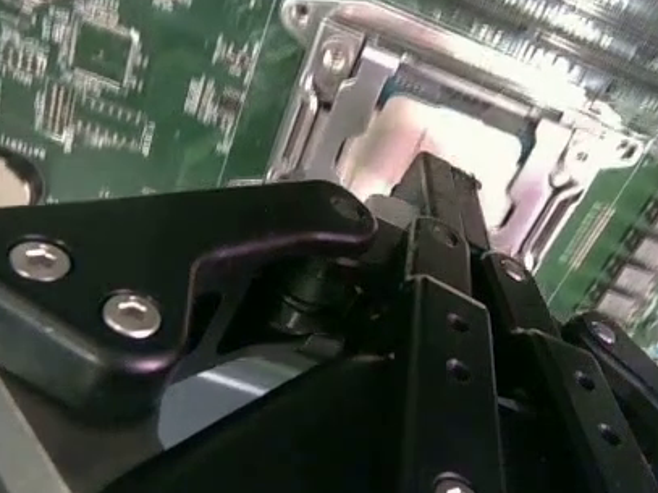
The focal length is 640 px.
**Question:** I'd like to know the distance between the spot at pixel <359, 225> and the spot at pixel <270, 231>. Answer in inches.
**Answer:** 0.9

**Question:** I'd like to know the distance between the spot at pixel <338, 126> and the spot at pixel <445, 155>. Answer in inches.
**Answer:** 1.2

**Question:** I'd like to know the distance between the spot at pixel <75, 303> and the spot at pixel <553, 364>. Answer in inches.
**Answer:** 2.6

